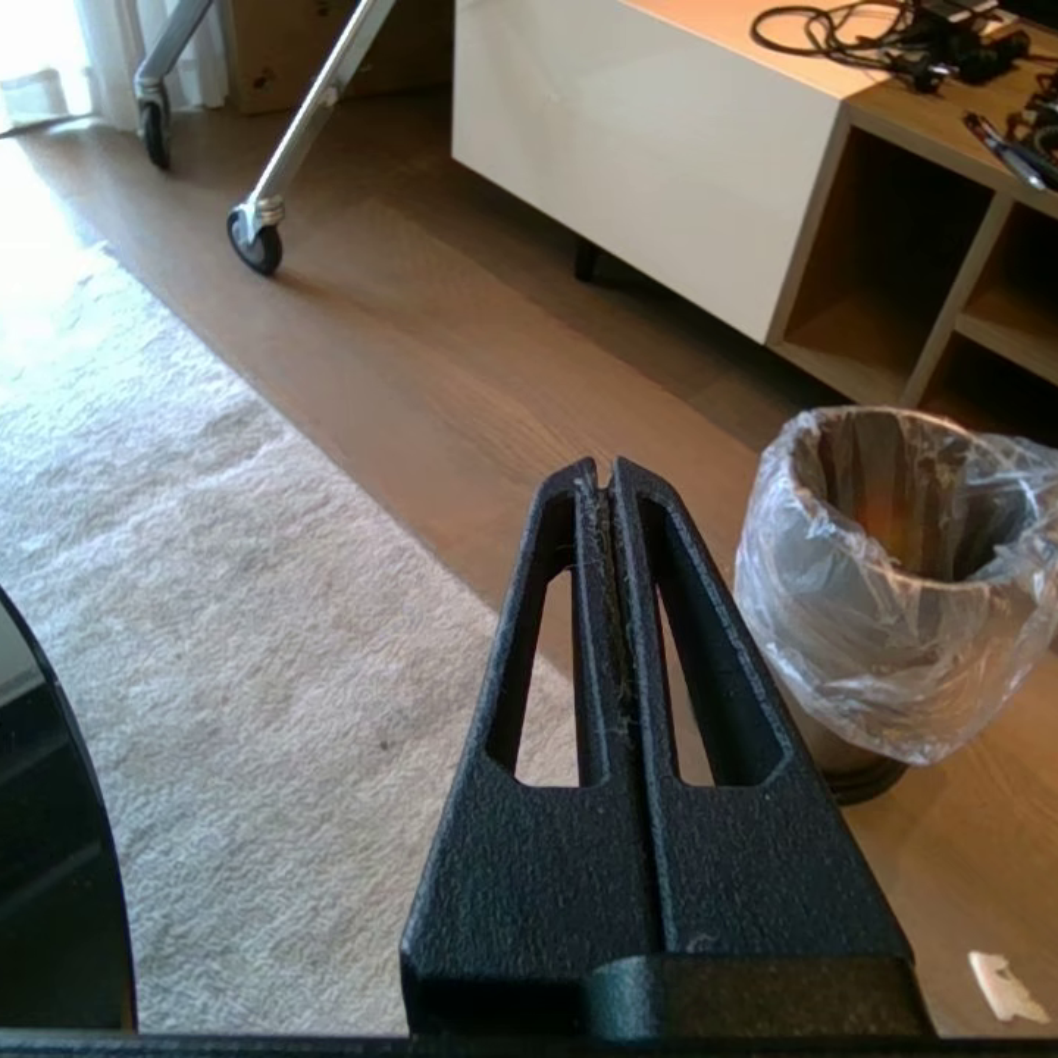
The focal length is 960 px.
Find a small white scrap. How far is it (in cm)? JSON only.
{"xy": [1013, 1004], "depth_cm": 78.9}
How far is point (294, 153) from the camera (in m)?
1.29
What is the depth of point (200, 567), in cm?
104.6
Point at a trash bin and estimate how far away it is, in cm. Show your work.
Position in the image: (935, 641)
Edge pixels: (737, 564), (1042, 651)
Span in the image = √((1042 - 737)² + (651 - 564)²) = 317 px
Actual span ≈ 22.6 cm
Distance = focal length × actual span / span in the image = 960 × 22.6 / 317 = 68.4 cm
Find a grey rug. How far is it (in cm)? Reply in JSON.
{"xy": [262, 634], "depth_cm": 99.3}
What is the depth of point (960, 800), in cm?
91.4
